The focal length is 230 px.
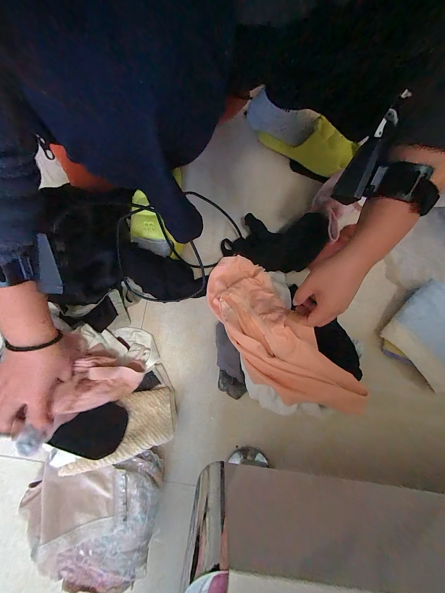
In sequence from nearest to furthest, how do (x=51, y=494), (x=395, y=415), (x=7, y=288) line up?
(x=7, y=288), (x=51, y=494), (x=395, y=415)

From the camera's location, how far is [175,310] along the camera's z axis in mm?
464

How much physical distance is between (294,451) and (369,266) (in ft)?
1.148

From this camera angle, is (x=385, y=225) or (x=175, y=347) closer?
(x=385, y=225)

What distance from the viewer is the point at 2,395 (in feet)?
0.965

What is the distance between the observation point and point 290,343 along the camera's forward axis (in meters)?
0.366

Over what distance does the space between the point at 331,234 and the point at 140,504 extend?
55.7 cm

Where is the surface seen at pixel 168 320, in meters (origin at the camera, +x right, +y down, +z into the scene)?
(-0.108, 0.047, 0.460)

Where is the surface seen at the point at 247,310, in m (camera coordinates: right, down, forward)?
(0.043, 0.024, 0.410)

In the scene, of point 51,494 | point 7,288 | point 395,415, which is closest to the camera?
point 7,288

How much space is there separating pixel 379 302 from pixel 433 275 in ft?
0.327

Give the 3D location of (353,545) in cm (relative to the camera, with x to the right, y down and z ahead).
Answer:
(18.8, 35.9, 33.3)

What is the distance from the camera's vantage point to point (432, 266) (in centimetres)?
45.6

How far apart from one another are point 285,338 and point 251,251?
0.651ft

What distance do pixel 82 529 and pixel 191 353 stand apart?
28.0 cm

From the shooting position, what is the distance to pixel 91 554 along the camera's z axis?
0.315 meters

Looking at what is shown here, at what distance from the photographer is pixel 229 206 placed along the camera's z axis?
0.503m

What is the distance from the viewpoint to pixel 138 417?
38.0 centimetres

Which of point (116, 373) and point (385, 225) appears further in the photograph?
point (116, 373)

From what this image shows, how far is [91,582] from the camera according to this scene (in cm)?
31.6

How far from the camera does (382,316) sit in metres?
0.473

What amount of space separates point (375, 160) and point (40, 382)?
19.55 inches

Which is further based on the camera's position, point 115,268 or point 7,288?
point 115,268
